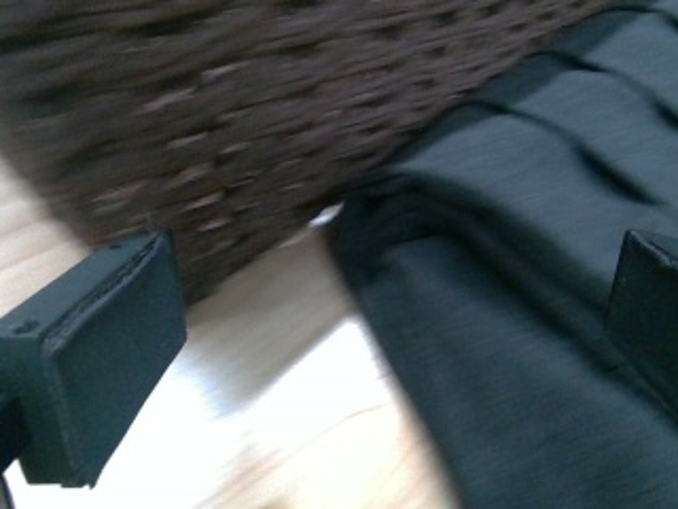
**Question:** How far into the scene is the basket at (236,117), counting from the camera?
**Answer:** 11.0 centimetres

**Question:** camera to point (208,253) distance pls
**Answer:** 14.0 centimetres

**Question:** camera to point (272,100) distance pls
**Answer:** 11.4 centimetres

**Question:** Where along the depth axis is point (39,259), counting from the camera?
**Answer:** 16.1 centimetres

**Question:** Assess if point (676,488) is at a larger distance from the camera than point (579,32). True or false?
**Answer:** false

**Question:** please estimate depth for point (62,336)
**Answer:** 6.2 centimetres

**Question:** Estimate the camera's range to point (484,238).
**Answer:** 16.1 centimetres

